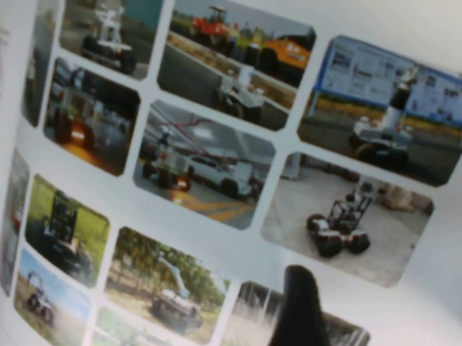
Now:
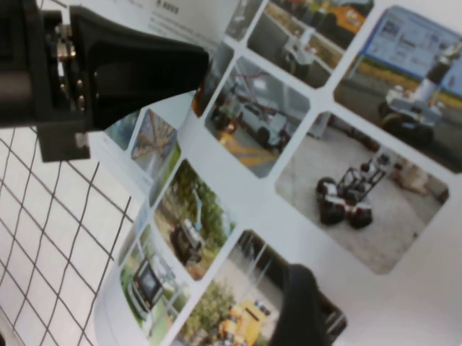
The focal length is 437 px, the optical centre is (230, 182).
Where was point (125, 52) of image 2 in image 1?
out of view
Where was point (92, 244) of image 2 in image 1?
out of view
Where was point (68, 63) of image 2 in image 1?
out of view
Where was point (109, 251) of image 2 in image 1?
out of view
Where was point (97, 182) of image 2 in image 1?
out of view
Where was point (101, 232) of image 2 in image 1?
out of view
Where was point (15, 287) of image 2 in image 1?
out of view
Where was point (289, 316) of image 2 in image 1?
on the gripper
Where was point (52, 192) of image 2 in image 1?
out of view
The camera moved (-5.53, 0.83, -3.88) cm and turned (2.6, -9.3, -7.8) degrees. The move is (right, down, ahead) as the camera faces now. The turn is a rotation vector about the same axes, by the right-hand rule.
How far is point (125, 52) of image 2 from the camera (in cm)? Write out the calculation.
Same point in image 1: out of view, so can't triangulate
Estimated depth ≈ 22.1 cm
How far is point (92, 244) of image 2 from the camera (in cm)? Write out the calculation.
Same point in image 1: out of view, so can't triangulate
Estimated depth ≈ 37.2 cm
